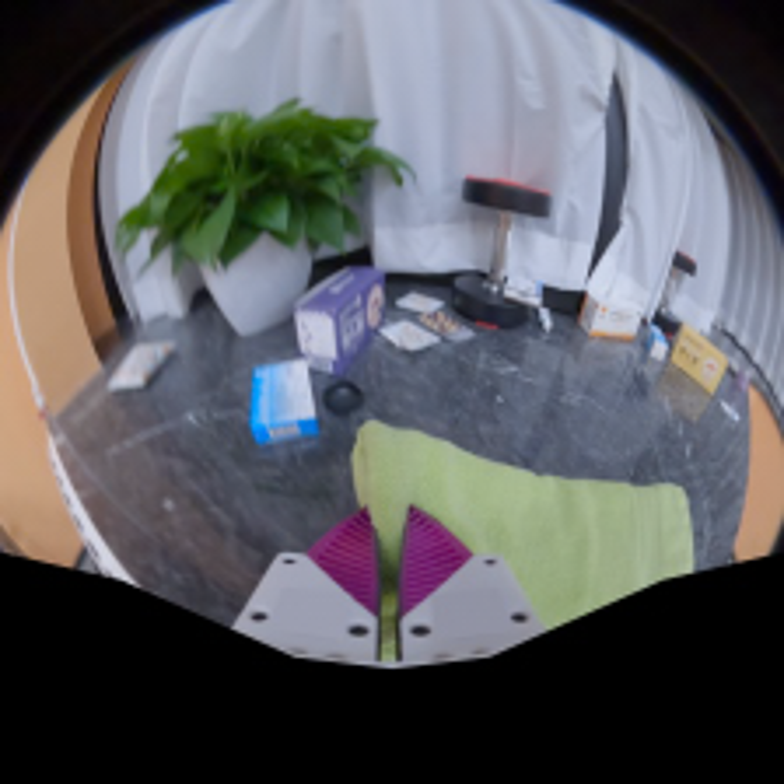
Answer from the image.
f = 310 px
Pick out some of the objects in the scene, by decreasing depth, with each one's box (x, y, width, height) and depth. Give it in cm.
- white packet: [396, 294, 48, 21], 59.0 cm
- orange and white box: [581, 294, 59, 46], 52.4 cm
- white packet: [378, 322, 63, 28], 48.9 cm
- white packet: [108, 343, 67, 49], 38.8 cm
- purple box: [294, 266, 91, 108], 37.1 cm
- black round lid: [322, 382, 42, 31], 36.4 cm
- blue box: [248, 360, 70, 84], 32.4 cm
- potted green plant: [116, 98, 297, 238], 30.7 cm

